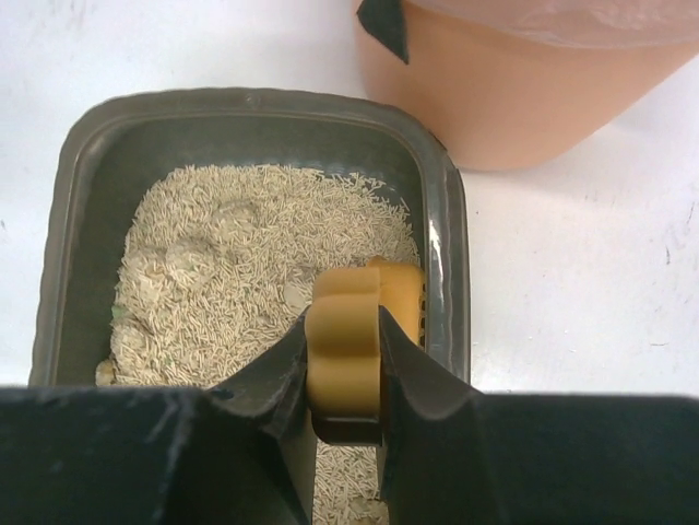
Q1. Less than 46 cm between the lens and the surface at <217, 220>?
A. No
B. Yes
A1. B.

Q2. As seen in the photo, which lies farther from the camera: the surface at <660, 58> or the surface at <140, 276>?
A. the surface at <140, 276>
B. the surface at <660, 58>
A2. A.

Q3. which is nearer, the surface at <143, 28> or the surface at <426, 98>
A. the surface at <143, 28>
B. the surface at <426, 98>
A3. B.

Q4. Give the 3D distance separating the surface at <324, 254> and the surface at <660, 58>.
A. 12.6 cm
B. 37.8 cm
C. 21.8 cm
A4. C.

Q5. Estimate the distance that separates the surface at <426, 98> and the surface at <217, 220>.
A. 7.8 cm
B. 16.9 cm
C. 3.6 cm
A5. B.

Q6. Roughly how far is the surface at <271, 106> from the surface at <143, 28> in the actual scene?
A. 14.1 cm
B. 8.7 cm
C. 22.9 cm
A6. C.

Q7. quick q: the surface at <271, 106> farther from cam than the surface at <324, 254>?
A. Yes
B. No
A7. B.

